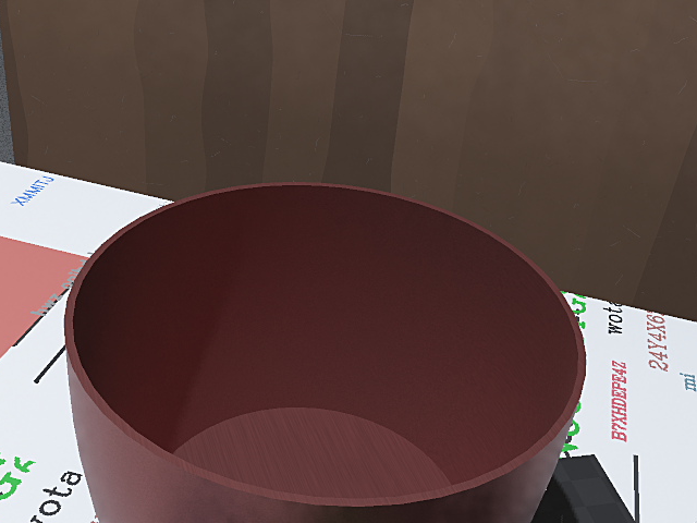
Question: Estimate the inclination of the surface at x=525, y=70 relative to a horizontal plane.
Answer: approx. 90°

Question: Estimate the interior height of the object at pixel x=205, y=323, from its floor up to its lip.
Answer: approx. 0.108 m

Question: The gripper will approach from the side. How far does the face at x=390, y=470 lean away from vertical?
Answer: approx. 90°

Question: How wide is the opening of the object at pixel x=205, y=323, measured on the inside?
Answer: approx. 0.166 m

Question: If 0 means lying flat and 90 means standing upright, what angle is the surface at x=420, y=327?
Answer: approx. 83°

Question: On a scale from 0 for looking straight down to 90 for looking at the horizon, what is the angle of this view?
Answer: approx. 57°

